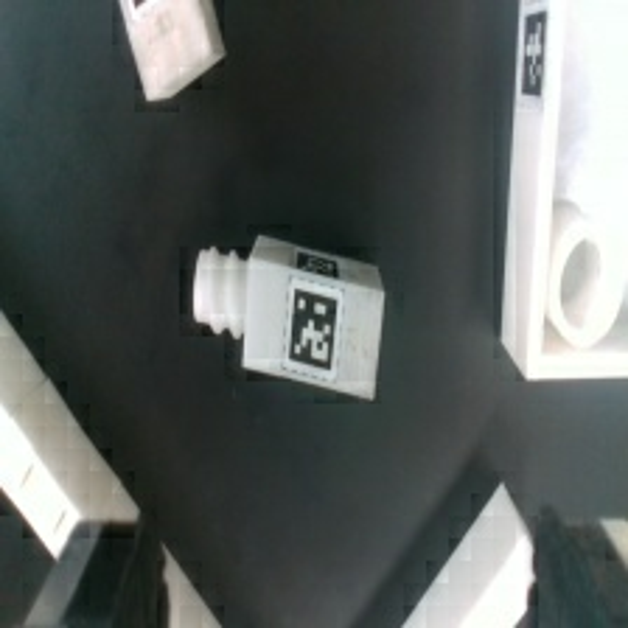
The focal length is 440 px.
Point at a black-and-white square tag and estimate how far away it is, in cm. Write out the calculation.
Position in the image: (315, 309)
Edges: (286, 327), (336, 331)
Size in the image = √((336 - 286)² + (331 - 327)²) = 50 px
Actual size ≈ 2.3 cm
Depth = focal length × actual size / size in the image = 440 × 2.3 / 50 = 20.2 cm
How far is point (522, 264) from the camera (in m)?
0.21
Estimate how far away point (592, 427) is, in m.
0.24
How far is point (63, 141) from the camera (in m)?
0.22
